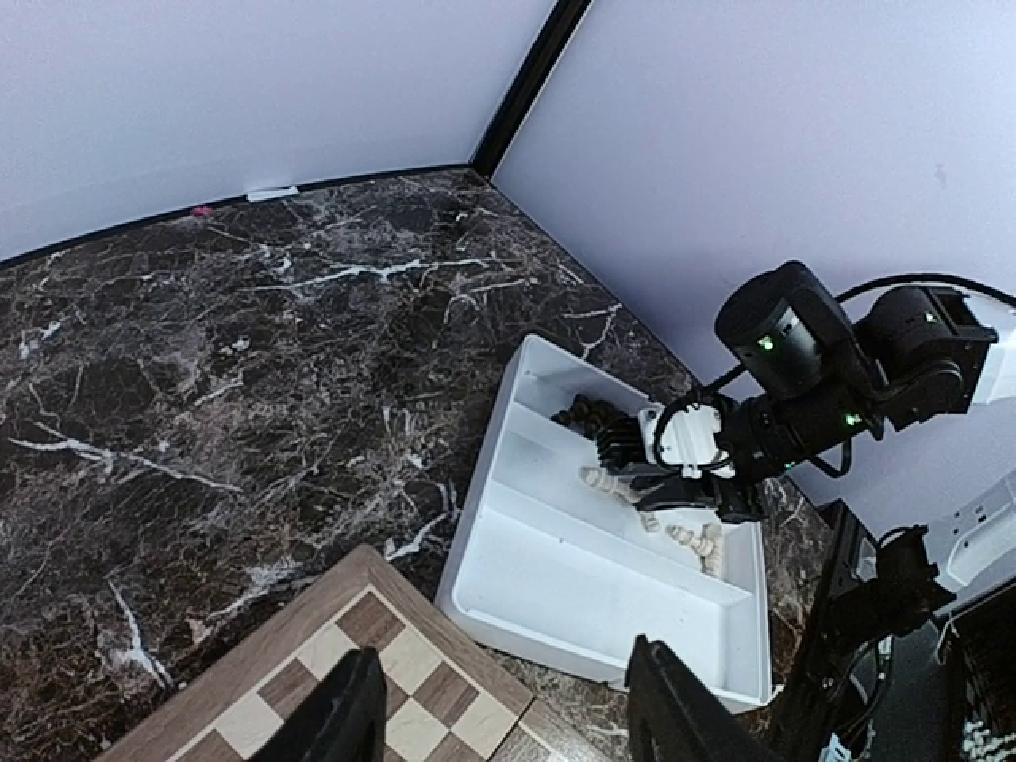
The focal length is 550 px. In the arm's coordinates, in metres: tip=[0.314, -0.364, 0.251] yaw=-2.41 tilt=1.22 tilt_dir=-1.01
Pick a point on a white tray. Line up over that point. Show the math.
White tray: at (556, 578)
Spot straight below the gripper: (320, 747)
Offset right in the image ~ 0.154 m
Offset up in the image ~ 0.137 m
Image right, in the arm's axes = (cos(yaw), sin(yaw)) = (cos(-2.41), sin(-2.41)) = (-0.744, -0.668)
Image up, in the arm's axes = (-sin(yaw), cos(yaw)) = (0.668, -0.744)
Move = offset right * image right + offset up * image up = 0.154 * (-0.744, -0.668) + 0.137 * (0.668, -0.744) = (-0.023, -0.205) m
Target = tip + move = (0.314, -0.364) + (-0.023, -0.205) = (0.291, -0.569) m
Length of the move = sqrt((-0.023)**2 + (-0.205)**2) = 0.206 m
Lined up already (within 0.02 m)? 0.206 >= 0.02, so no
